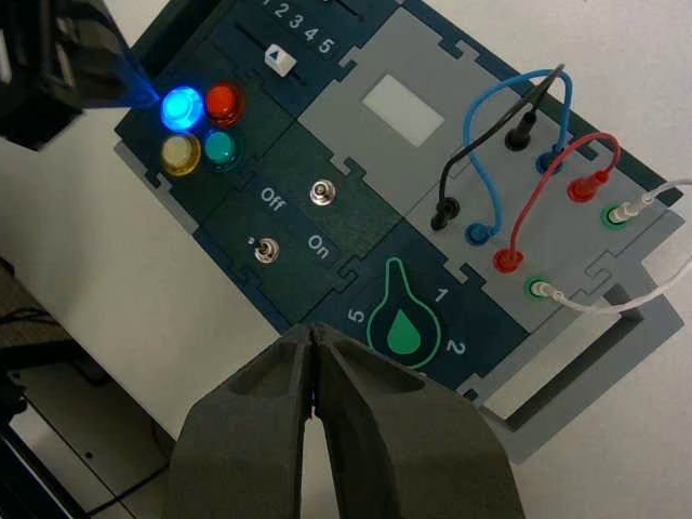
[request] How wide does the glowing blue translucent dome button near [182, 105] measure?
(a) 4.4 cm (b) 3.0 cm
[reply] b
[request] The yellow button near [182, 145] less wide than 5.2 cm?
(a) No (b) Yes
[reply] b
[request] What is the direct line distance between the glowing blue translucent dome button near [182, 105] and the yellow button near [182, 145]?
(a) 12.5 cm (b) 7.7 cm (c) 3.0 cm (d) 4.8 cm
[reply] c
